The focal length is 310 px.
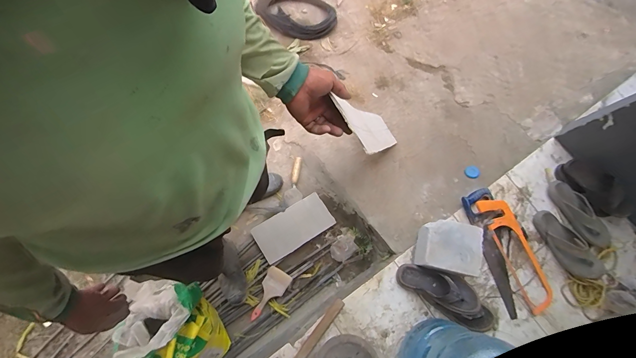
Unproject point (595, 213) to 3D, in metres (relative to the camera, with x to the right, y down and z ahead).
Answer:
(1.089, 0.136, 1.200)

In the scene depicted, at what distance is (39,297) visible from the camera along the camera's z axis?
43.0 centimetres

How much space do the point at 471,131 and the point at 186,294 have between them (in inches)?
50.24

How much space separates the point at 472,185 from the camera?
1232mm

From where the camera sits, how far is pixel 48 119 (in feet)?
0.57

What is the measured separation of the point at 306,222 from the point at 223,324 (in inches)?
19.87

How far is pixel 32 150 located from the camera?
0.581 ft

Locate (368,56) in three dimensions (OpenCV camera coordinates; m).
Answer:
(0.262, -0.632, 1.583)

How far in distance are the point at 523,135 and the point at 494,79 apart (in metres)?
0.35

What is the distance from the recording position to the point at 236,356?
3.732 ft

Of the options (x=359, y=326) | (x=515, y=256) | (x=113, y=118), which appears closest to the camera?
(x=113, y=118)

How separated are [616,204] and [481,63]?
2.938ft

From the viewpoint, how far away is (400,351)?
1.04 m

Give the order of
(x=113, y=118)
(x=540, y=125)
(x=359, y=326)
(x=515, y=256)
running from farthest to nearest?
1. (x=540, y=125)
2. (x=515, y=256)
3. (x=359, y=326)
4. (x=113, y=118)

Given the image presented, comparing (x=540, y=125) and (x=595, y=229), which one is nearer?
(x=595, y=229)

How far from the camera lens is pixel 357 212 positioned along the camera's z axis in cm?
123.5

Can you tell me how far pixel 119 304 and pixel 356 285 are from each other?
2.434 ft

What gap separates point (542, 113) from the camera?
1.36 m

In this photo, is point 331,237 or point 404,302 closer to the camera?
point 404,302

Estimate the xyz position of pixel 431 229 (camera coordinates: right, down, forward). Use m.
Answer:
(0.392, 0.175, 1.055)

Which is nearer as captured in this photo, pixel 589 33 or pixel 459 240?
pixel 459 240

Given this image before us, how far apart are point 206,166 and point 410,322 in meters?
0.99

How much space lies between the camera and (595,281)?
110.5 cm
